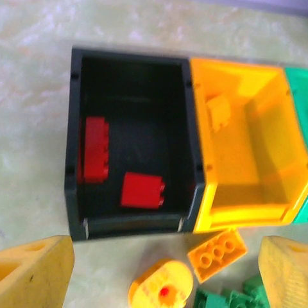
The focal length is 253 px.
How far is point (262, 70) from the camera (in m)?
0.292
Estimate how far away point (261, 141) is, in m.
0.326
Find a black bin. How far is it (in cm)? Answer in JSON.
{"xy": [73, 160], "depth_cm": 20.7}
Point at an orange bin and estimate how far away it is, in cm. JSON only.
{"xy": [246, 211], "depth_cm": 26.8}
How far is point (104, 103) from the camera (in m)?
0.313
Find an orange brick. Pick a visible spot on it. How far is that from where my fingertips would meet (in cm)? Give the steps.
Where the fingertips would meet: at (165, 232), depth ≈ 9.5 cm
Orange brick: at (217, 253), depth ≈ 27.3 cm
Ahead = object depth - fingertip depth = 27.3 - 9.5 = 17.8 cm
Right of the fingertips ≈ 5.8 cm
Down from the fingertips ≈ 7.9 cm
Distance = √(ahead² + right² + down²) = √(17.8² + 5.8² + 7.9²) = 20.3 cm
